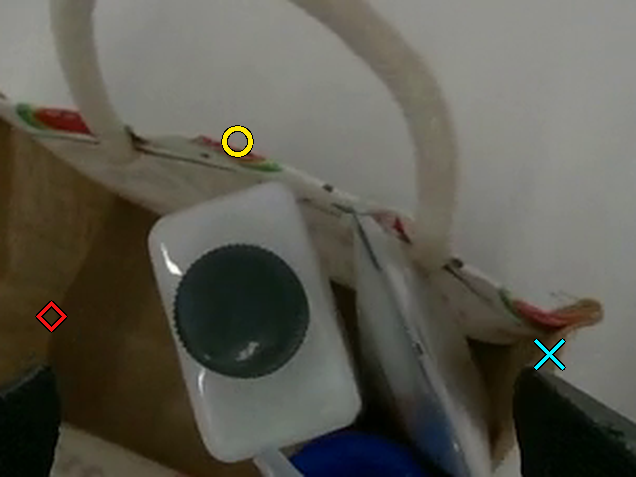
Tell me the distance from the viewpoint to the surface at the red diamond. 0.394m
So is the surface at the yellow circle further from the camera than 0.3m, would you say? yes
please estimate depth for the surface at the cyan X 0.234m
